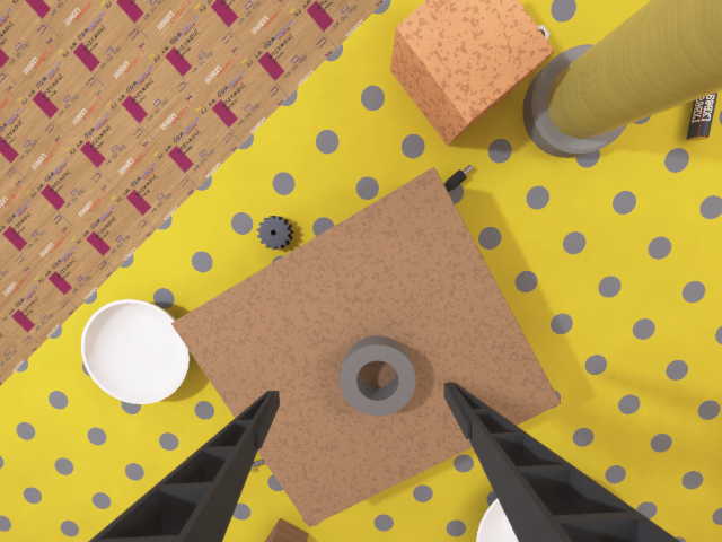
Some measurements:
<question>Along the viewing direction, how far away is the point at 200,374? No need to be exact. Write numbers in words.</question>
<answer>Thirty-four centimetres.</answer>
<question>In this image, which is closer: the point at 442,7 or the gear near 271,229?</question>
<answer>The point at 442,7.</answer>
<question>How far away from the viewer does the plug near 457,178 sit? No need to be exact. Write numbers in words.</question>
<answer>Twenty-nine centimetres.</answer>
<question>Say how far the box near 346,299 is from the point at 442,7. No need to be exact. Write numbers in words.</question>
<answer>Twenty-two centimetres.</answer>
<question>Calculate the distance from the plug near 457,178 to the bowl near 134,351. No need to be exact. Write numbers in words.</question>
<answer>Thirty-eight centimetres.</answer>
